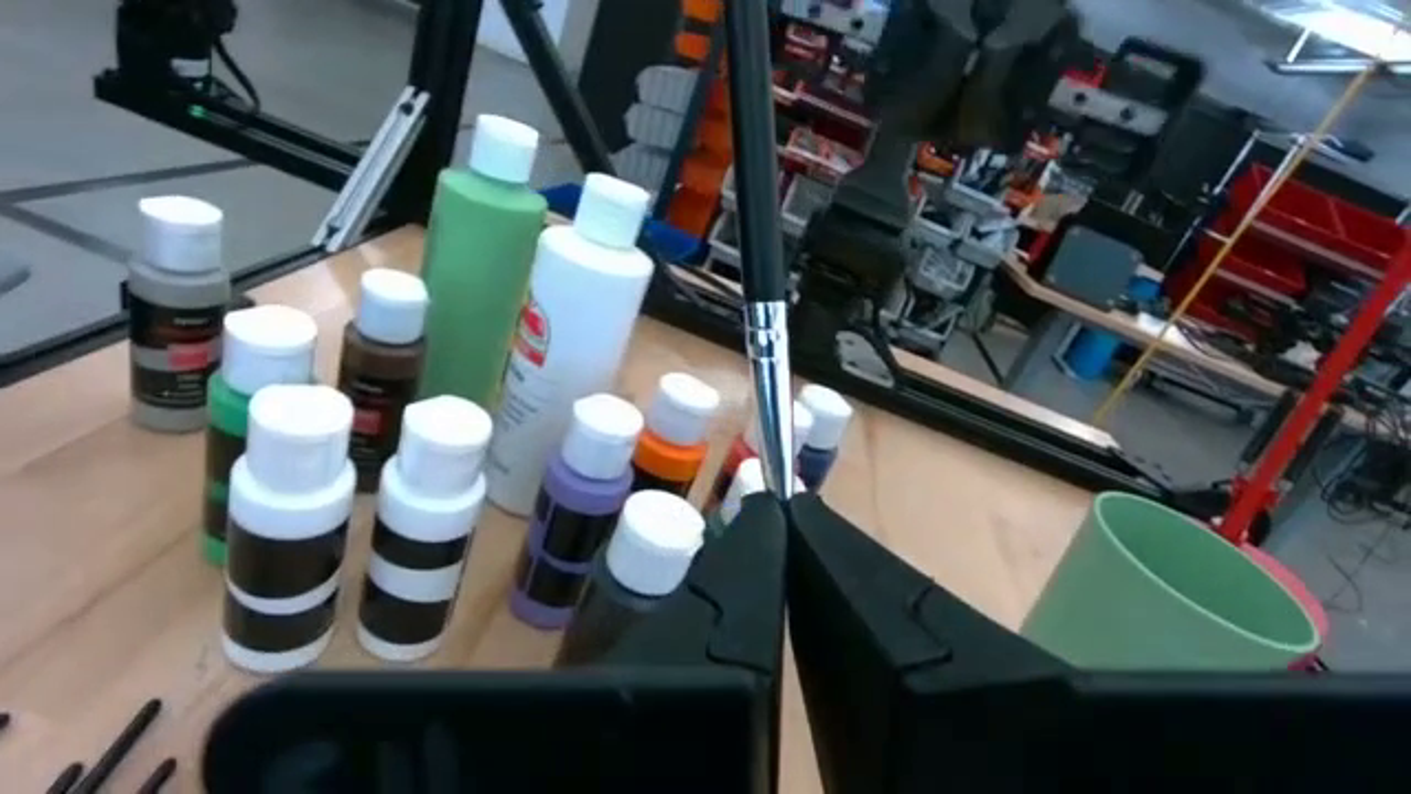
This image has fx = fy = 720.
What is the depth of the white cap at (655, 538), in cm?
22.6
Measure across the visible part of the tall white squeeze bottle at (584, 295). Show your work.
Actual size ≈ 16.1 cm
Edge pixels: (530, 511), (614, 179)
Apparent size = √((614 - 530)² + (511 - 179)²) = 342 px
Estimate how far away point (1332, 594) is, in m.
2.819
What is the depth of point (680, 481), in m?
0.314
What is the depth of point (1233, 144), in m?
4.030
